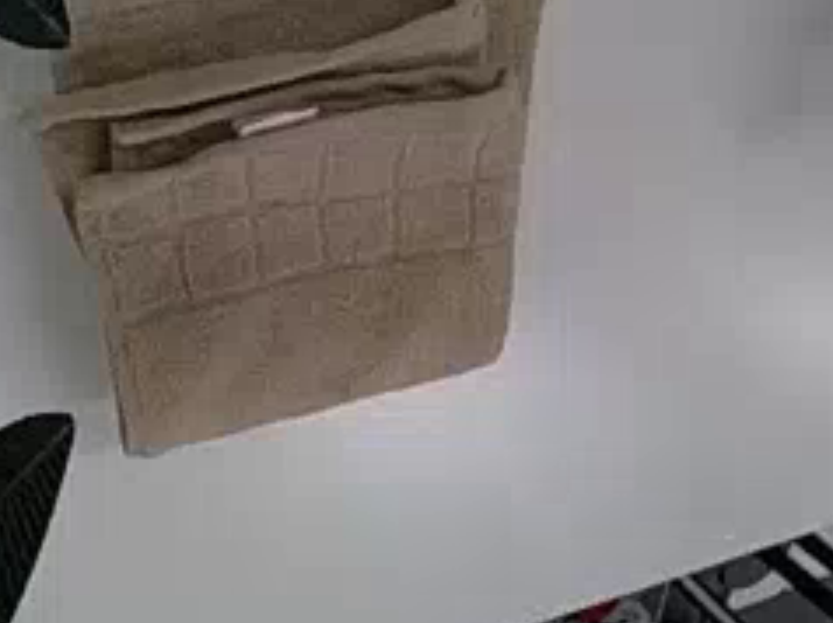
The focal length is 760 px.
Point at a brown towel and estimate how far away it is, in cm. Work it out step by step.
Pixel: (299, 246)
Edge pixels: (47, 140), (514, 185)
Apparent size = √((514 − 47)² + (185 − 140)²) = 469 px
Real size ≈ 18.2 cm
Distance from the camera = focal length × real size / apparent size = 760 × 18.2 / 469 = 29.5 cm
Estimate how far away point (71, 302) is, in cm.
30.2
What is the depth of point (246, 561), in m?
0.388
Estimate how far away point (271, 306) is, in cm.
30.2
